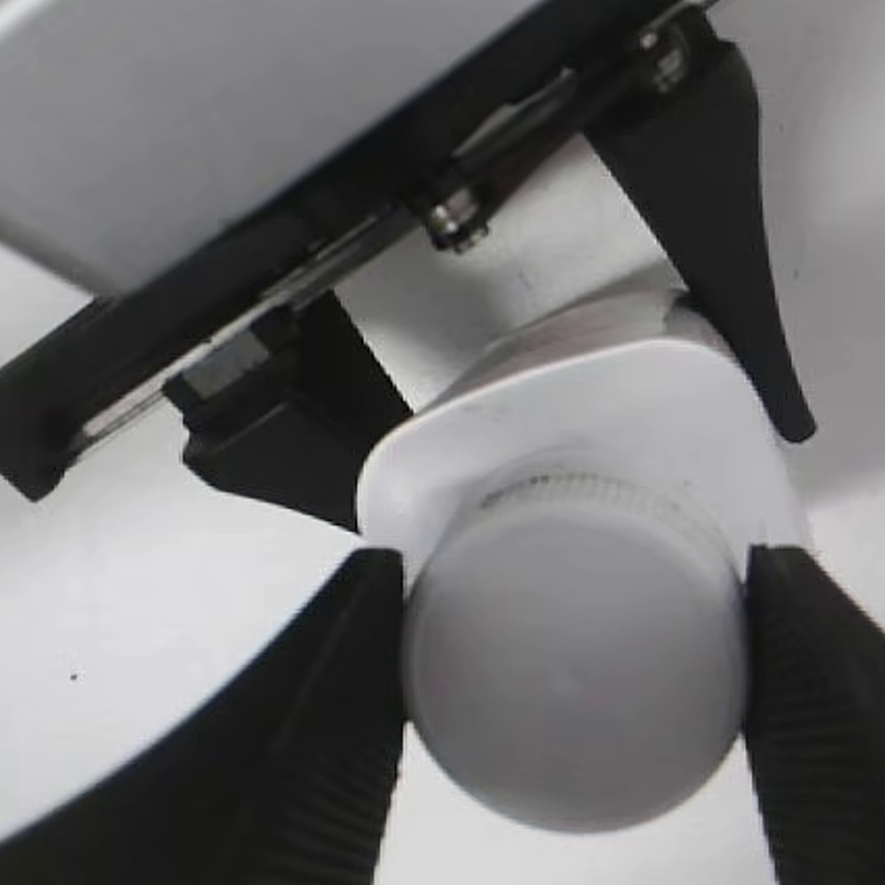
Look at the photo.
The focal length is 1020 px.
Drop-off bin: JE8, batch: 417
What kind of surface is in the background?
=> A plain white surface
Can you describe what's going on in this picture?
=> Two black-fingered grippers hold a white container with a round cap between them, above a plain white surface.
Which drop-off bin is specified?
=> Bin JE8
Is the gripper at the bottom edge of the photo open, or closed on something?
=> It is closed around a round white cap, with a finger on each side.
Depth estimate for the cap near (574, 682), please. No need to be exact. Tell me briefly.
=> Roughly 0.10 meters from the viewpoint.
